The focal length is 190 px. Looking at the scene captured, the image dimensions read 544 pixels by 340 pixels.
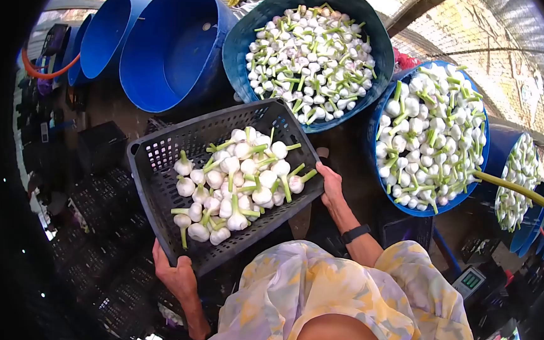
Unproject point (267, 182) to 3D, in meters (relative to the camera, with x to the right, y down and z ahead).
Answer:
(-0.012, 0.036, 0.542)

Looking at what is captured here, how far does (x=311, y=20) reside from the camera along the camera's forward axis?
649 mm

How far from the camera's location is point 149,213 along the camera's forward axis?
0.989 ft

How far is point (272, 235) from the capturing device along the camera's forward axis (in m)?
0.674

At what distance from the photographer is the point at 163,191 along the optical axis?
19.47 inches

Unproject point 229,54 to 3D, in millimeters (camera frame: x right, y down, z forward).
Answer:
(-171, -436, 632)

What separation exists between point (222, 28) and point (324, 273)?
0.779 meters

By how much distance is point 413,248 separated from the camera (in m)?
0.256

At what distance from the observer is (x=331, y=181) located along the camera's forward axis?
0.471 m

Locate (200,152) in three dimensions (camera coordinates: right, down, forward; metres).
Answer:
(-0.222, -0.054, 0.571)

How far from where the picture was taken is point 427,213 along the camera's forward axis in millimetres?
601

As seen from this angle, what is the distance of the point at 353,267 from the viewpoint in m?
0.168

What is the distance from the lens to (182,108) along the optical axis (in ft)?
2.541

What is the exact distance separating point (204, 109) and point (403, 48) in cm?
117.3

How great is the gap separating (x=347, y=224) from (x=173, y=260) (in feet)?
1.223

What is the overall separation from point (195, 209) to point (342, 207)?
14.67 inches

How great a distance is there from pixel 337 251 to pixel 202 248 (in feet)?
1.176

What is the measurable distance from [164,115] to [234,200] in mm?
590
